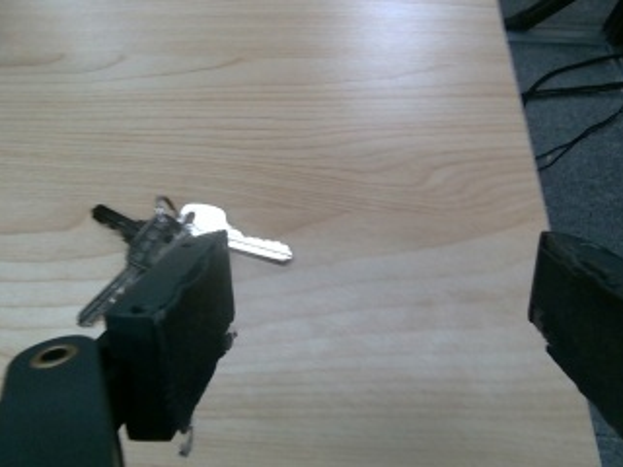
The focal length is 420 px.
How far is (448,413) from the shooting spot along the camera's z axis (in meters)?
0.14

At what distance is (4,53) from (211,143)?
14.0cm

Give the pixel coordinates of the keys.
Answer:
(178,238)

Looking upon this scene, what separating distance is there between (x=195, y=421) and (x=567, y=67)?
1285mm

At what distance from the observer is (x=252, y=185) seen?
19.3 cm

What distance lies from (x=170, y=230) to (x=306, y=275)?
5.8 cm

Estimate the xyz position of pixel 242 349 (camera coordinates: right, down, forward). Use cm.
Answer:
(-2.5, 4.3, 15.8)

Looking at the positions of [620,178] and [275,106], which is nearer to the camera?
[275,106]

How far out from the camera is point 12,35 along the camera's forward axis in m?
0.26

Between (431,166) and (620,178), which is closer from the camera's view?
(431,166)

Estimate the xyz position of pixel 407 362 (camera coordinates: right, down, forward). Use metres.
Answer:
(0.035, 0.047, 0.151)

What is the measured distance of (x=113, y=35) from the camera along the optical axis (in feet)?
0.82

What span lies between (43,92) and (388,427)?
23.3cm

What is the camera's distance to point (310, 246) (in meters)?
0.18

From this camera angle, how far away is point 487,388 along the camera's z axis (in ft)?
0.47

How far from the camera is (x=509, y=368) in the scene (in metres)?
0.15

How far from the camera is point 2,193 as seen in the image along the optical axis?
0.20 meters

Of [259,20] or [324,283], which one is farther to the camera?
[259,20]
